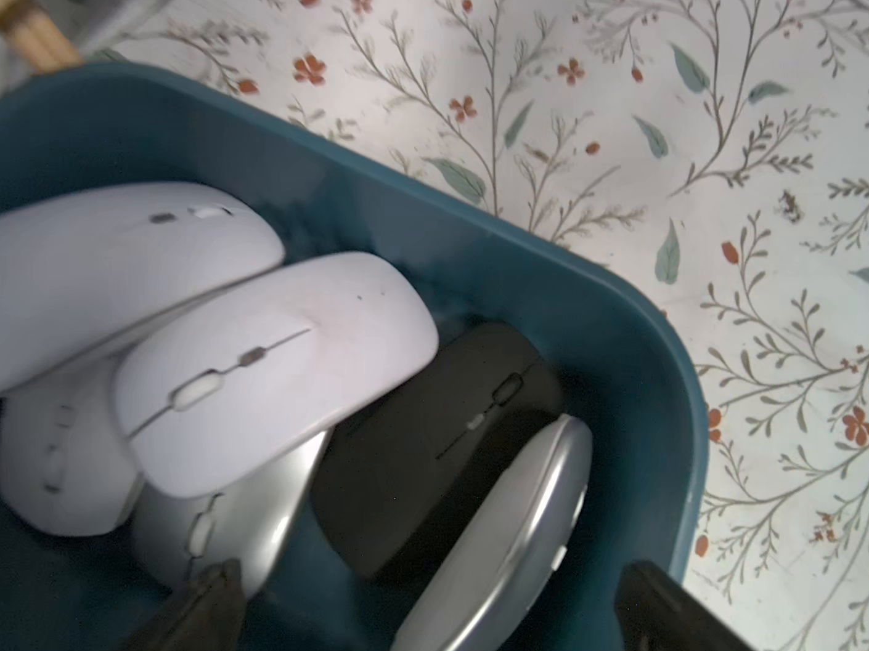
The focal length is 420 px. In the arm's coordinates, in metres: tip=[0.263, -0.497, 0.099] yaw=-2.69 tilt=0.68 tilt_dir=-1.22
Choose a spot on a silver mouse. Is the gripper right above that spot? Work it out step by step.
Silver mouse: at (499, 557)
Where the gripper would land: (411, 527)
Offset right in the picture ≈ 0.026 m
Offset up in the picture ≈ -0.002 m
Picture right, in the arm's axes = (cos(yaw), sin(yaw)) = (cos(-2.69), sin(-2.69)) = (-0.900, -0.436)
Picture up, in the arm's axes = (-sin(yaw), cos(yaw)) = (0.436, -0.900)
Move = offset right × picture right + offset up × picture up = 0.026 × (-0.900, -0.436) + (-0.002) × (0.436, -0.900) = (-0.024, -0.010) m
Goal = tip + move = (0.263, -0.497) + (-0.024, -0.010) = (0.239, -0.507) m
Distance to move = √((-0.024)² + (-0.010)²) = 0.026 m
Lined up (within 0.02 m)? 0.026 ≥ 0.02, so no
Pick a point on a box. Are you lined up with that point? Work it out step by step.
Box: at (632, 338)
Where the gripper would land: (411, 527)
Offset right in the picture ≈ 0.069 m
Offset up in the picture ≈ 0.059 m
Picture right, in the arm's axes = (cos(yaw), sin(yaw)) = (cos(-2.69), sin(-2.69)) = (-0.900, -0.436)
Picture up, in the arm's axes = (-sin(yaw), cos(yaw)) = (0.436, -0.900)
Move = offset right × picture right + offset up × picture up = 0.069 × (-0.900, -0.436) + 0.059 × (0.436, -0.900) = (-0.036, -0.083) m
Goal = tip + move = (0.263, -0.497) + (-0.036, -0.083) = (0.227, -0.580) m
Distance to move = √((-0.036)² + (-0.083)²) = 0.090 m
Lined up (within 0.02 m)? 0.090 ≥ 0.02, so no
